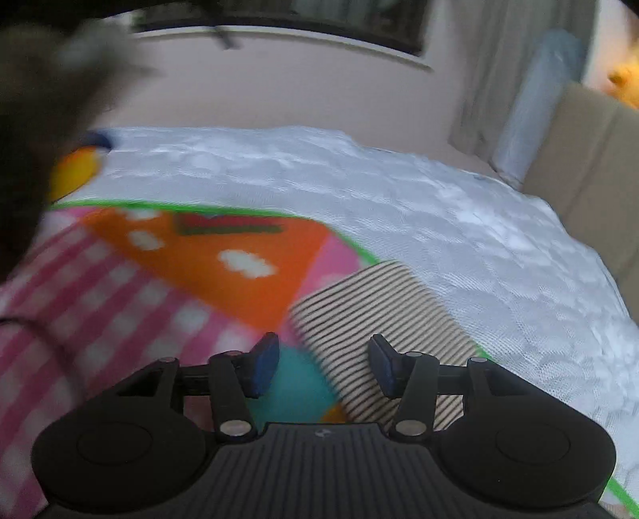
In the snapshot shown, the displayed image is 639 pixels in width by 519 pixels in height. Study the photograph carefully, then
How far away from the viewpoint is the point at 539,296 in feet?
0.870

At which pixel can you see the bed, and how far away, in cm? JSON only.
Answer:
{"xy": [459, 240], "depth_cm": 31.7}

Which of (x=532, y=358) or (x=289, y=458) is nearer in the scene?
(x=289, y=458)

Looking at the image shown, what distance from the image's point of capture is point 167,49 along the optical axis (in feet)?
3.159

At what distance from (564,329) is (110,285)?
408 mm

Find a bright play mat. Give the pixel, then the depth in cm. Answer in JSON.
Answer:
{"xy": [168, 288], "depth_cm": 18.1}

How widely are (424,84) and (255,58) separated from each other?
78.7 centimetres

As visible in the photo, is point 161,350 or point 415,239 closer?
point 161,350

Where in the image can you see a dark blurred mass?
[36,120]

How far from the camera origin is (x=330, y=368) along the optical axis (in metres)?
0.146

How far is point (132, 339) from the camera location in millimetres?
146

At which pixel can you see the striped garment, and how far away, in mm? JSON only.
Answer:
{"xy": [383, 311], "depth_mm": 166}

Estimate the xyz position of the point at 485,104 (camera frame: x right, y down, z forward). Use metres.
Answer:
(0.741, -0.755, 1.069)

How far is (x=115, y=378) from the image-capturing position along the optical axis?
0.124 metres

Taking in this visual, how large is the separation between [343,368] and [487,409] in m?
0.093

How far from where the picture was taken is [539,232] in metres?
0.398

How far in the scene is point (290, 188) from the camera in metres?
0.333

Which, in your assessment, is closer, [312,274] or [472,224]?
[312,274]

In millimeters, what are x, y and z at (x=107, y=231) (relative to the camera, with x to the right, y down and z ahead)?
(-183, -32, 202)

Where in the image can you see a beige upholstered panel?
(579, 168)

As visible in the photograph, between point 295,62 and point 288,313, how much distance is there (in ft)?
4.360

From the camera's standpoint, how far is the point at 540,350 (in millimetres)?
207
